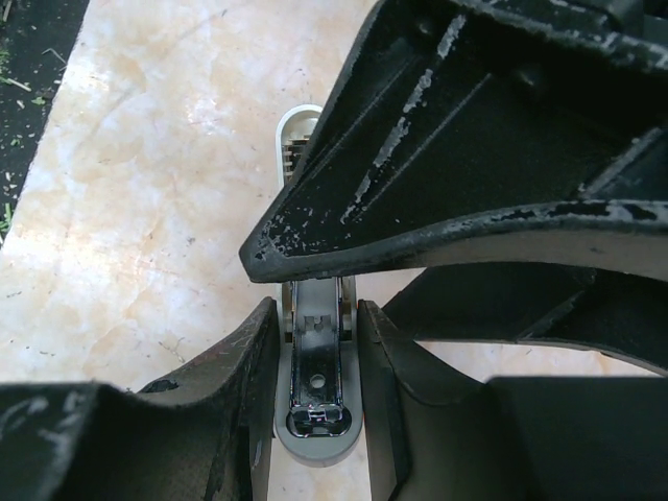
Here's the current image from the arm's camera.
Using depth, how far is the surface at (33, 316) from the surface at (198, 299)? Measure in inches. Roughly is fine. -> around 3 inches
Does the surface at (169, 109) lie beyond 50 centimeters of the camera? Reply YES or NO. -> NO
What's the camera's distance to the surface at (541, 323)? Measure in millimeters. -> around 138 millimeters
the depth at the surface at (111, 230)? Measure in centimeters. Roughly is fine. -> around 22 centimeters
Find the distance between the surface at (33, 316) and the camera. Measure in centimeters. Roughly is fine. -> around 20 centimeters
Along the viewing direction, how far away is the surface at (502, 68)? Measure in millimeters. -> around 77 millimeters
